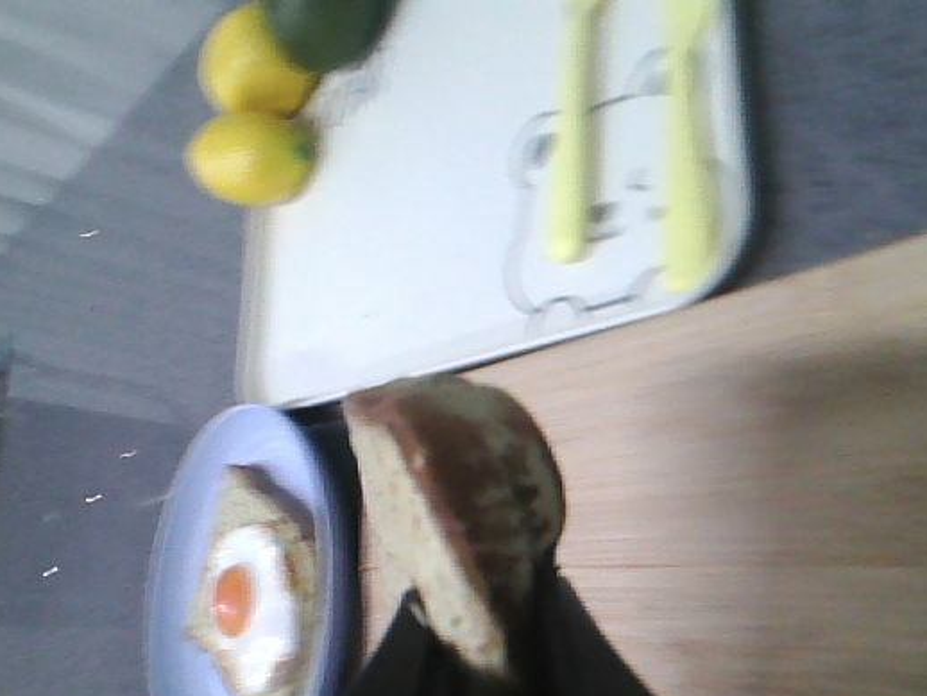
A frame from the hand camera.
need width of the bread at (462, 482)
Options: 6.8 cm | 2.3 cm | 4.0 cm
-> 2.3 cm
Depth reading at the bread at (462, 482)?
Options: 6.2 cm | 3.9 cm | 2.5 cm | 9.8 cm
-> 9.8 cm
